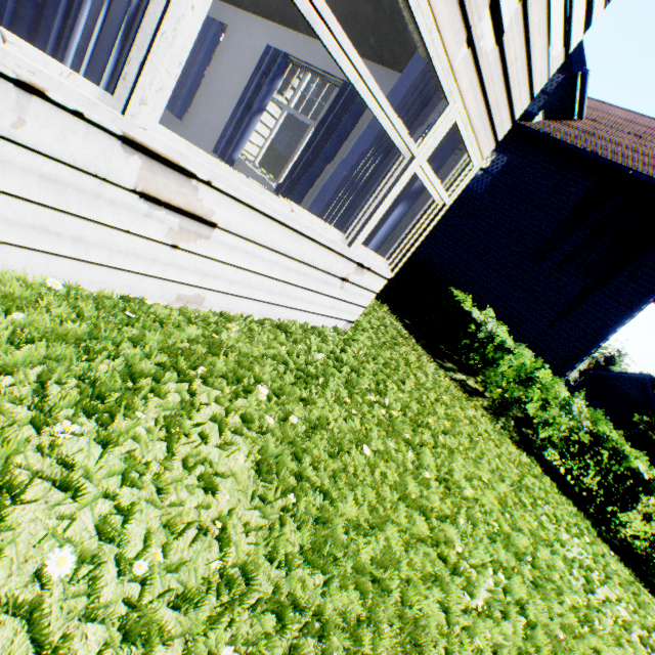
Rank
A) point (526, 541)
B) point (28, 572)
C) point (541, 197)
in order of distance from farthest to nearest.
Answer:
point (541, 197), point (526, 541), point (28, 572)

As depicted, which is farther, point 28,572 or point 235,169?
point 235,169

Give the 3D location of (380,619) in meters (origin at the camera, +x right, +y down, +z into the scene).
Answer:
(0.28, 1.55, 1.74)

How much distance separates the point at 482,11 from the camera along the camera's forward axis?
2336 millimetres

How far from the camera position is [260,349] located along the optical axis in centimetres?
267

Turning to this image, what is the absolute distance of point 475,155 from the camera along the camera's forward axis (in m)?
3.45

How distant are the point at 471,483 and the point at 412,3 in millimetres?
4254

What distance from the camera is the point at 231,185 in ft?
6.79

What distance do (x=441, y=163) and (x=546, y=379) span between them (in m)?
5.78

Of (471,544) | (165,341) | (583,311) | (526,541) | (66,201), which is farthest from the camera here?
(583,311)

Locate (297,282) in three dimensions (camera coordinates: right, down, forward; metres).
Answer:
(-0.29, -0.42, 3.11)

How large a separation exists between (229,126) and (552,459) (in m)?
10.3

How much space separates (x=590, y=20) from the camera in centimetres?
312

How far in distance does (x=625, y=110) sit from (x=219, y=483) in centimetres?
2063

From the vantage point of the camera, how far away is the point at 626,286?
9531 mm

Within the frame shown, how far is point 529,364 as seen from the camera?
291 inches

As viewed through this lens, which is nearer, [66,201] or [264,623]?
[264,623]

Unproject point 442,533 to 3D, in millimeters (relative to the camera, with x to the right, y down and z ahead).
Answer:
(936, 1676, 2662)

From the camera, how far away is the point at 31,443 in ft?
3.85

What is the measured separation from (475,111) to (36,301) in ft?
11.9

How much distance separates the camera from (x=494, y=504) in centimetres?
368

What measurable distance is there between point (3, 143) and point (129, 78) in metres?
0.59

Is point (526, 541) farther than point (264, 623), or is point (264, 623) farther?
point (526, 541)
